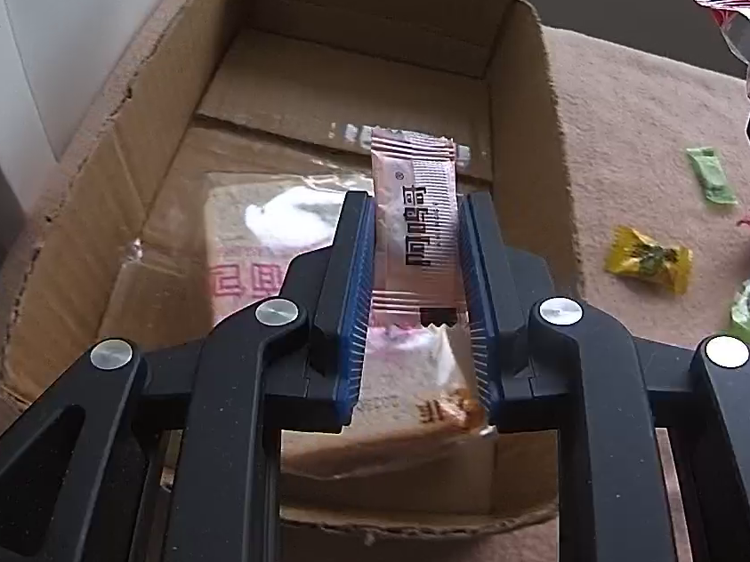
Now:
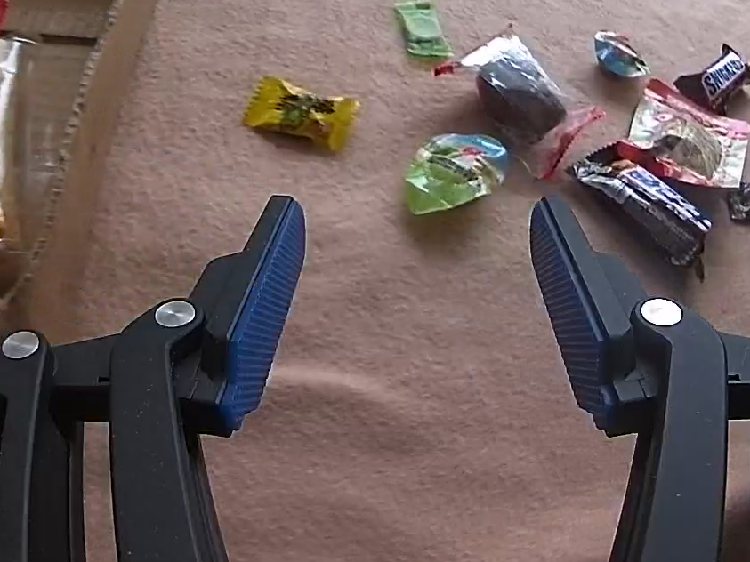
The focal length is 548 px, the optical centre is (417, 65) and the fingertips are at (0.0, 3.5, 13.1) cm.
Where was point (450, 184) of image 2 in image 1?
out of view
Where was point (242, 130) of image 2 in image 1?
[605, 276]
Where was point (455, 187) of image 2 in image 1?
out of view
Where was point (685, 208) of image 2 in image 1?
out of view
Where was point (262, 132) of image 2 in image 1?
[622, 278]
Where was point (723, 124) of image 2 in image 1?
out of view
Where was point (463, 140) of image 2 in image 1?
out of view
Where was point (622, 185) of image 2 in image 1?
out of view
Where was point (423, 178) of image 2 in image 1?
[744, 318]
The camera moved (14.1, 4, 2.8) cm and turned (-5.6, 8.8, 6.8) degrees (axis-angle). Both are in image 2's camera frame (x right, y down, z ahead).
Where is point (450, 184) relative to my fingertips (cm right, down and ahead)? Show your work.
In image 1: out of view, so can't triangulate
Estimated depth ≈ 22.3 cm
Right of the camera = (x - centre x) × depth / focal length = (450 - 417) × 22.3 / 548 = 1.3 cm
Down from the camera = (y - centre y) × depth / focal length = (184 - 65) × 22.3 / 548 = 4.8 cm
From the fingertips = (right, down, depth) - fingertips = (1.3, 4.8, 22.3) - (0.0, 3.5, 13.1) = (1.3, 1.3, 9.2) cm
Is that point where the fingertips would close? no
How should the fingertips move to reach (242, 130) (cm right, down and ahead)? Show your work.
In image 1: (605, 276)
Lens distortion: too large to triangulate
Estimated depth ≈ 23.5 cm
Right of the camera ≈ -7.8 cm
Down from the camera ≈ 2.9 cm
From the fingertips = (right, down, depth) - fingertips = (-7.8, 2.9, 23.5) - (0.0, 3.5, 13.1) = (-7.8, -0.6, 10.4) cm
Is that point where the fingertips would close? no
